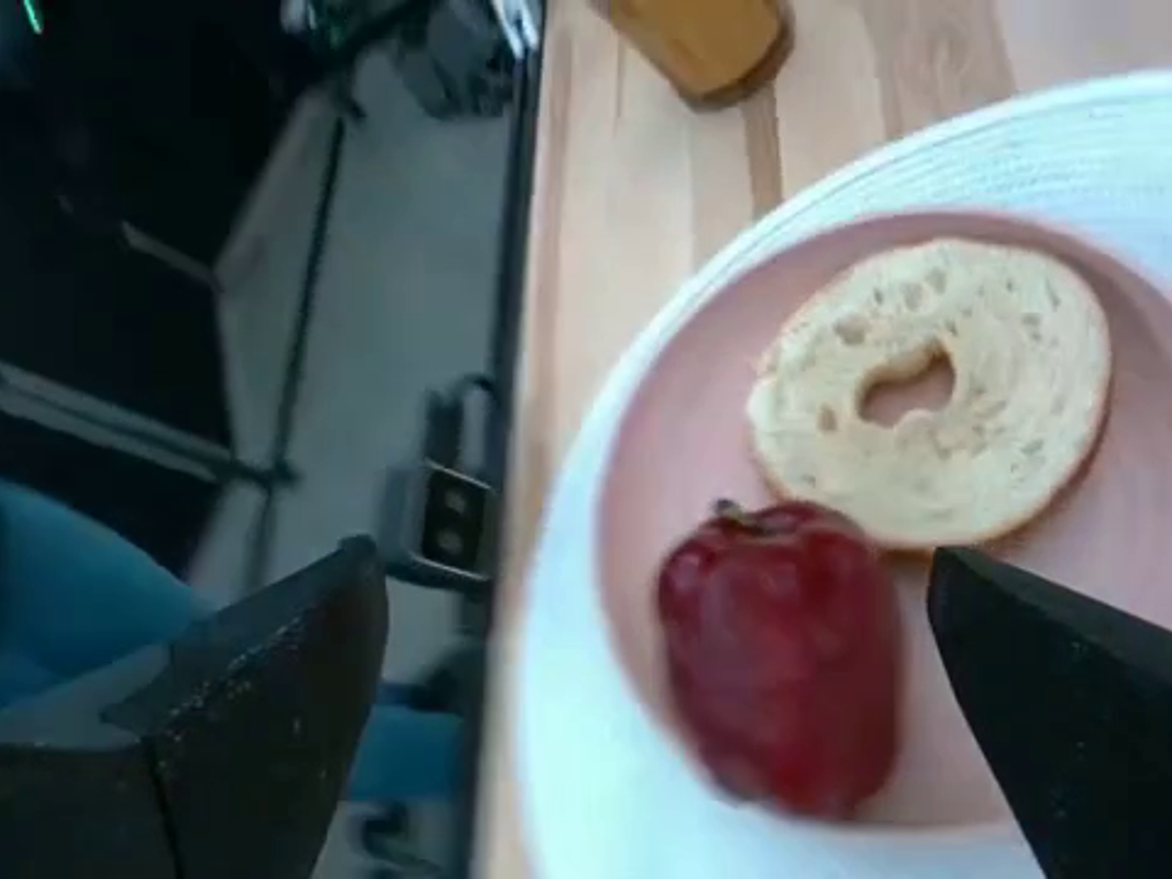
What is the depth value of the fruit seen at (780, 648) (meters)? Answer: Estimated at 0.204 meters.
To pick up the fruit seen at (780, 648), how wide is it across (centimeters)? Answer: Maybe 6.2 centimeters.
